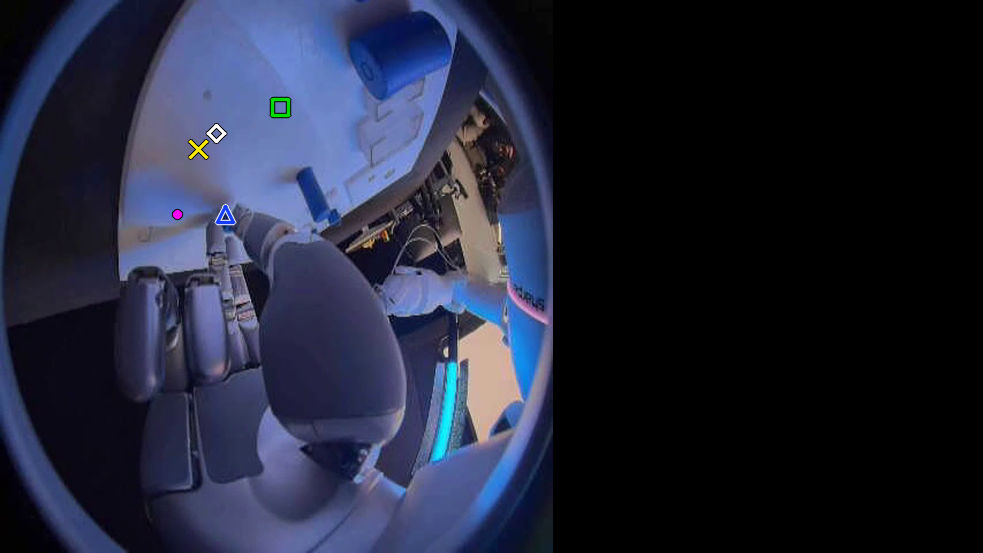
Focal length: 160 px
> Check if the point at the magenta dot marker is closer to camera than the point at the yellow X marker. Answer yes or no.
No.
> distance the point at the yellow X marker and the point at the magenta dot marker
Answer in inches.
2.3
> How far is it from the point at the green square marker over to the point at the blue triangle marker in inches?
3.1
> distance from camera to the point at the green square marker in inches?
2.9
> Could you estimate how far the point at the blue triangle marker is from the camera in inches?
4.8
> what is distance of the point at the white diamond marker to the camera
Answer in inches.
2.9
